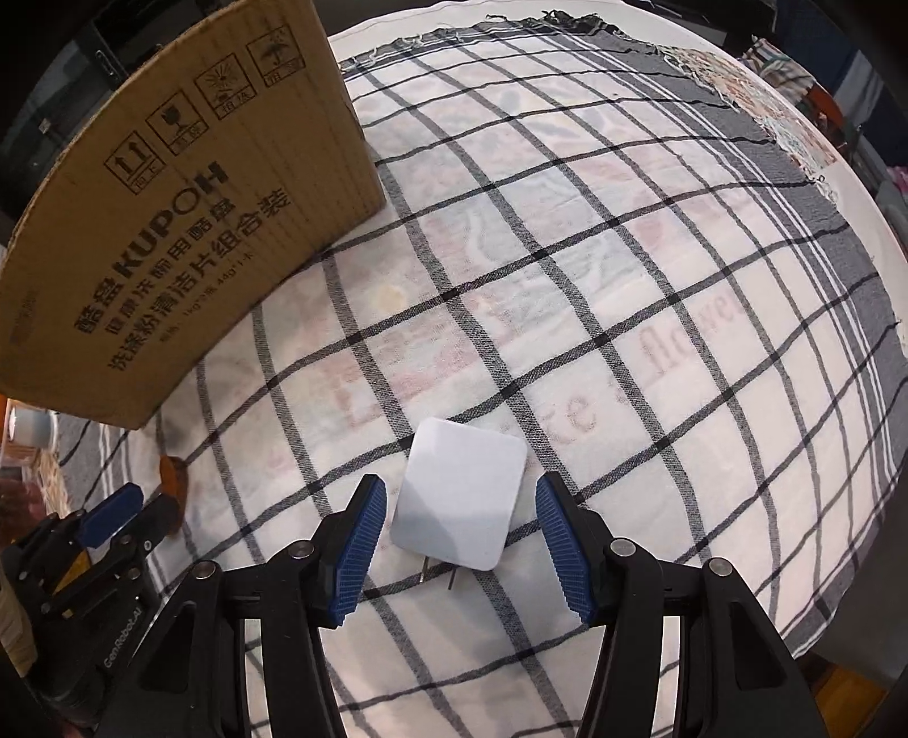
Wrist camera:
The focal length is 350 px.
The white plug adapter near (461, 498) measures 4.4 cm across.
